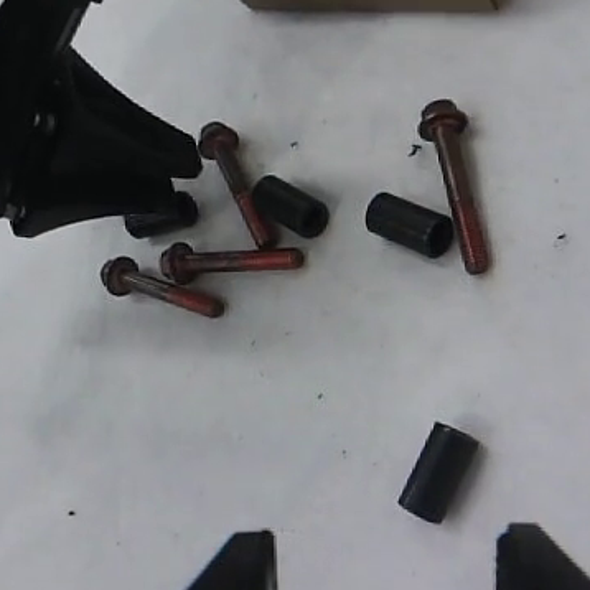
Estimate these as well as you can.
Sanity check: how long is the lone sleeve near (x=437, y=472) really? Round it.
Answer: roughly 0.04 metres
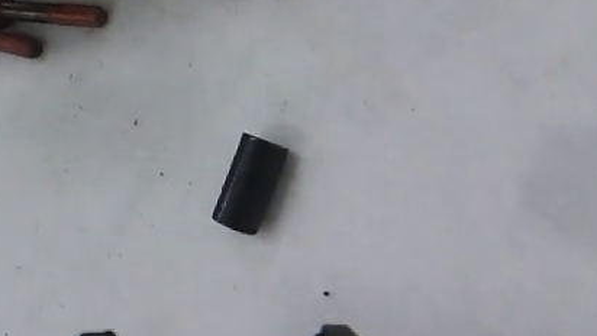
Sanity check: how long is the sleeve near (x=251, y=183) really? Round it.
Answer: roughly 0.03 metres
